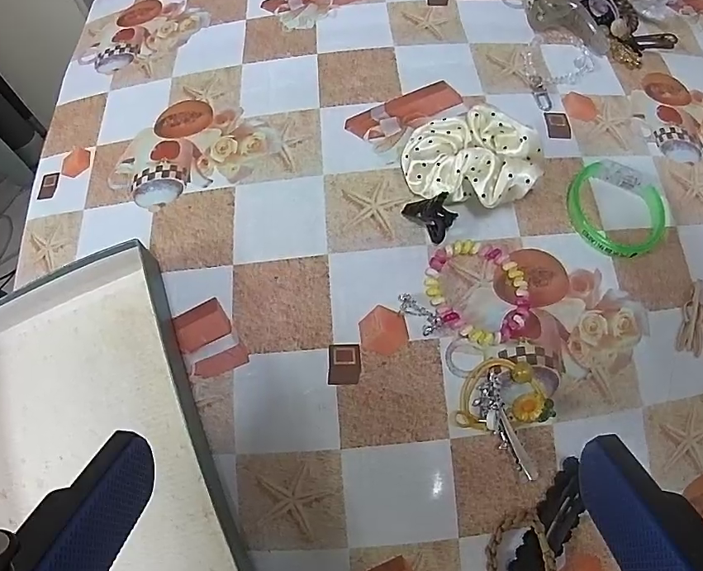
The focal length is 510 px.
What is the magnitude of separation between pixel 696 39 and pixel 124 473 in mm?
601

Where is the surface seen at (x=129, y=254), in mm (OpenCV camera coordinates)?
(-155, -21, 332)

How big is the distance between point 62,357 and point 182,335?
100mm

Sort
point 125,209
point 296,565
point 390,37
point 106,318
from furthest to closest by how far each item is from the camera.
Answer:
point 390,37, point 125,209, point 106,318, point 296,565

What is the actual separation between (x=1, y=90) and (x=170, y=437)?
102.4cm

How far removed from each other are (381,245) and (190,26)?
306mm

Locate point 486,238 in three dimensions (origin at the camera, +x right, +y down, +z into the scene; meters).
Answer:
(0.093, -0.033, 0.343)

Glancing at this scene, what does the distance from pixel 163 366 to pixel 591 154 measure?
35.4 centimetres

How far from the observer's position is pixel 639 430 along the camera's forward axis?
0.943 ft

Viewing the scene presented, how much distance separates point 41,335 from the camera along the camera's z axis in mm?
337

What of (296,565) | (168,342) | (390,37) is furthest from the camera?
(390,37)

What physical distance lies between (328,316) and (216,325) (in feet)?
0.25

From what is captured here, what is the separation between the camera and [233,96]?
15.89 inches

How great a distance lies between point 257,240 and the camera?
13.96 inches

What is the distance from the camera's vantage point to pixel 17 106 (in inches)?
37.19

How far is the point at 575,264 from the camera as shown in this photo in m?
0.33

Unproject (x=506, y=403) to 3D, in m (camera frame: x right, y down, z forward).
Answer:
(0.097, 0.074, 0.302)

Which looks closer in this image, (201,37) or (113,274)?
(113,274)

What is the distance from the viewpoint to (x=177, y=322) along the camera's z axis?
33.8 centimetres

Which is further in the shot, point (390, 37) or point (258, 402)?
point (390, 37)

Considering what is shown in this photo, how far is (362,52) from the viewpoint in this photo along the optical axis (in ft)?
1.35

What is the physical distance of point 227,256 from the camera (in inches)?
13.87

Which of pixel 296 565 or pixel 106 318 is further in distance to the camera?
pixel 106 318
